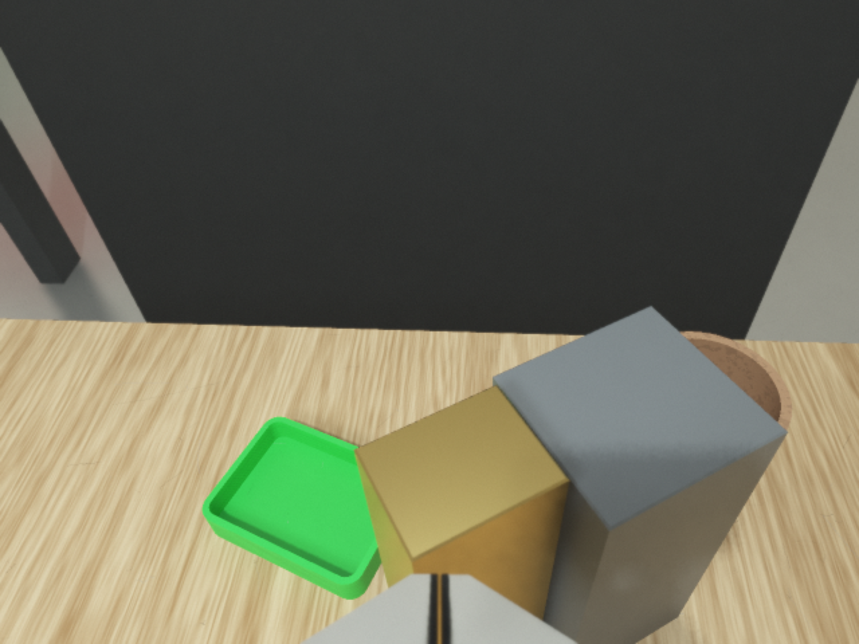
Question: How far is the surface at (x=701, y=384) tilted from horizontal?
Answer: 0 degrees

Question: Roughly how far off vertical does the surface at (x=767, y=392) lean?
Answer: 2 degrees

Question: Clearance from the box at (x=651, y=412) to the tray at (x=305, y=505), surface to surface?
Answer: 5.4 cm

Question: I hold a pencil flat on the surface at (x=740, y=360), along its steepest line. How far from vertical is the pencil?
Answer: 2 degrees

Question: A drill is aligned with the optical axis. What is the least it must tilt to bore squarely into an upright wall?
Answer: 46 degrees

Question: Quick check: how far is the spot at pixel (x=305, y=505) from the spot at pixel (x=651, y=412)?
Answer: 23.1 cm

